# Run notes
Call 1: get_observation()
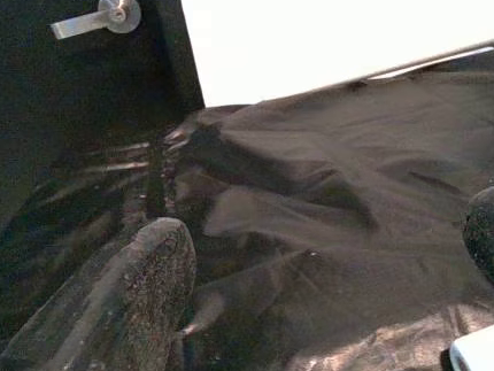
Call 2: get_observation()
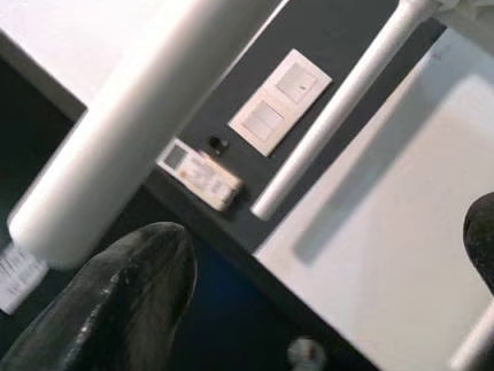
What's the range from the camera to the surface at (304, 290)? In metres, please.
0.672
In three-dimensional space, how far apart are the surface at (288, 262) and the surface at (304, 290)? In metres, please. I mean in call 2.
0.045
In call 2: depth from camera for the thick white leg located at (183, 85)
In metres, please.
0.174
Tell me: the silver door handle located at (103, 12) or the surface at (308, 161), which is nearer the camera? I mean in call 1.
surface at (308, 161)
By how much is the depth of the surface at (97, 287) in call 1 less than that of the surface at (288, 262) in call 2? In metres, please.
0.609
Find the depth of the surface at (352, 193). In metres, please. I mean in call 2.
0.655
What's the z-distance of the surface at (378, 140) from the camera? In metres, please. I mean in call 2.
0.647
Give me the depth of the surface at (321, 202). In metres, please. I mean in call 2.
0.668
